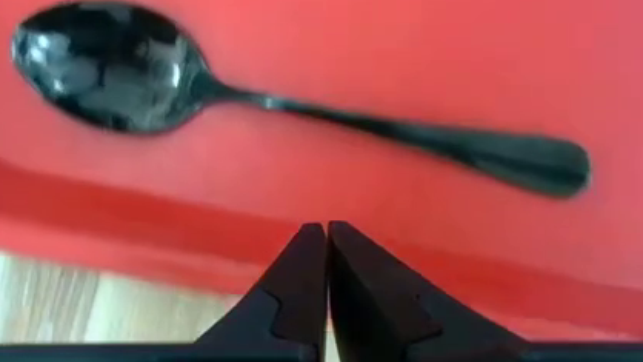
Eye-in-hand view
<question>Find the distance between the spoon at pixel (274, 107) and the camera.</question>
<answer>Approx. 6.0 inches.</answer>
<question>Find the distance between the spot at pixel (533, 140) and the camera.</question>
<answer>Approx. 6.2 inches.</answer>
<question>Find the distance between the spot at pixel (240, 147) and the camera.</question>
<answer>Approx. 6.1 inches.</answer>
